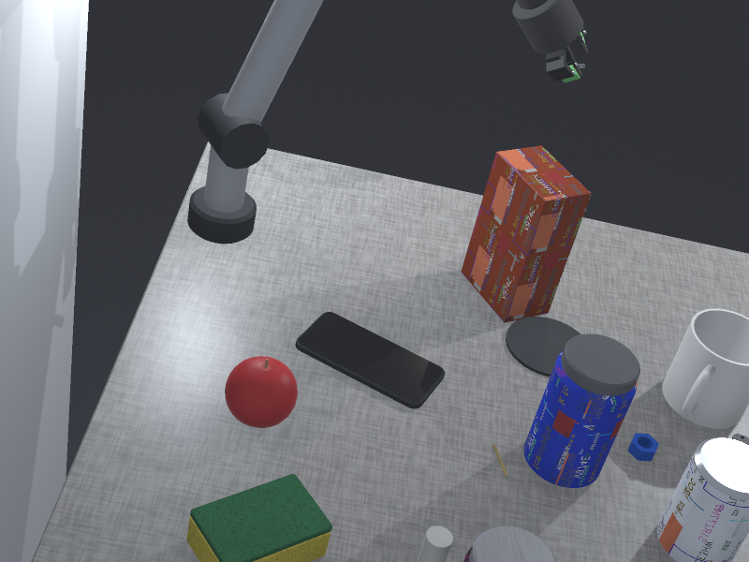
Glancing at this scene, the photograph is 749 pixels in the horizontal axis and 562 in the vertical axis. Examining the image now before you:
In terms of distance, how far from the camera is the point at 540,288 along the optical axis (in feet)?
4.388

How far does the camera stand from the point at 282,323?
127.3cm

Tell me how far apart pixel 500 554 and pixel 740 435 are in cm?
42.7

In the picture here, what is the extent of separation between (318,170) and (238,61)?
207.3 centimetres

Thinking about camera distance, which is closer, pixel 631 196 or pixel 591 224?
pixel 591 224

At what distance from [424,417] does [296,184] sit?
0.407m

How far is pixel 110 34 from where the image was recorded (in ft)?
11.437

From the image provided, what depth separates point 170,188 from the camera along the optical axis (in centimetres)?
293.9

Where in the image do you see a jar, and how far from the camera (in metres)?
(581, 410), 1.095 metres

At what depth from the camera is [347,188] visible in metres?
1.499

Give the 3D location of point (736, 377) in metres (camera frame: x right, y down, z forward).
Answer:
(0.370, 0.099, 1.228)

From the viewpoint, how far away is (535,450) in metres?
1.155

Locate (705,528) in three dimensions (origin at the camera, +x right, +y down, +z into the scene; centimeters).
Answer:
(29.6, 22.1, 107.3)

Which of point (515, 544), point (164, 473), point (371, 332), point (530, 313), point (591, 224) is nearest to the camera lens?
point (515, 544)

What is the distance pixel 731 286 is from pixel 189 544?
2.604 feet

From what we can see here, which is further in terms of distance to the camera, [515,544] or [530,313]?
[530,313]

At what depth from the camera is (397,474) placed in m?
1.134

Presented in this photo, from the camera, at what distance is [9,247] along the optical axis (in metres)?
1.339

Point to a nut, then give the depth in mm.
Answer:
(643, 447), 1228 mm
